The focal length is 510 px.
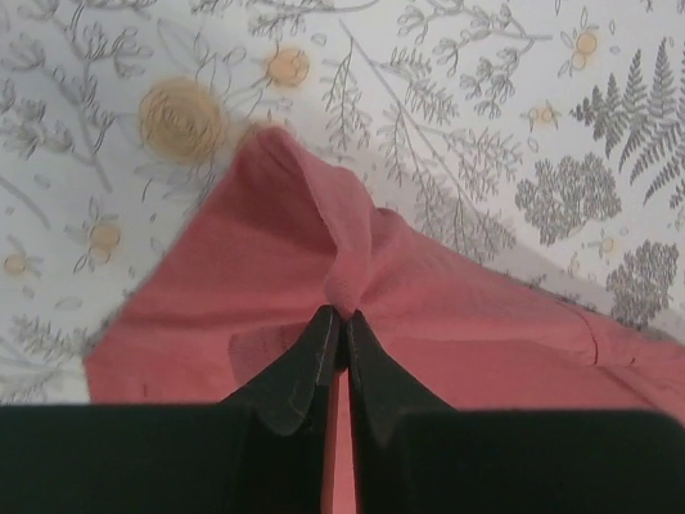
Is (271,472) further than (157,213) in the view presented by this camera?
No

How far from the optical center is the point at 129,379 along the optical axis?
0.262 m

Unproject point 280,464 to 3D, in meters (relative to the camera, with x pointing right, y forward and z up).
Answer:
(-0.006, 0.046, -0.019)

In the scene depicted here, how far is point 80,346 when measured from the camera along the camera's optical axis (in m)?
0.251

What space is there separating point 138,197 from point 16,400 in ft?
0.397

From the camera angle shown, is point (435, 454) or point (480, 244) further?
point (480, 244)

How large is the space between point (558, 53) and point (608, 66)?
0.034 metres

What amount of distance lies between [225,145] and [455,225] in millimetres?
132

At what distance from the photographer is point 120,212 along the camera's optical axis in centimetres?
23.8

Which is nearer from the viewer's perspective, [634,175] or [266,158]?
[266,158]

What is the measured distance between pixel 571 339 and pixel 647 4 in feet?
0.647

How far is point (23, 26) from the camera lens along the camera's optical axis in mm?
209

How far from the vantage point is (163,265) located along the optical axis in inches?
9.82

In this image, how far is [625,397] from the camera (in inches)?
14.06

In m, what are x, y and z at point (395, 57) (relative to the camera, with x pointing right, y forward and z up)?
(0.026, 0.250, 0.099)

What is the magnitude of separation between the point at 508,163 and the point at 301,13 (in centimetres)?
13.6

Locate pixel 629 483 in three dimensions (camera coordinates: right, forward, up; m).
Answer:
(0.017, 0.030, -0.014)

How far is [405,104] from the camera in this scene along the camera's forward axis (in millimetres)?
258

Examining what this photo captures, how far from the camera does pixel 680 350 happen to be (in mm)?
349

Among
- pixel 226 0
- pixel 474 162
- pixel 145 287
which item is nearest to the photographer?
pixel 226 0

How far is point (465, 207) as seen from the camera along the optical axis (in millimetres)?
282

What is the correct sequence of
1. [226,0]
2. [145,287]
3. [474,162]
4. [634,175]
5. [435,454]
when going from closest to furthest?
[435,454] → [226,0] → [145,287] → [474,162] → [634,175]

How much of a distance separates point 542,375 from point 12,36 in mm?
339
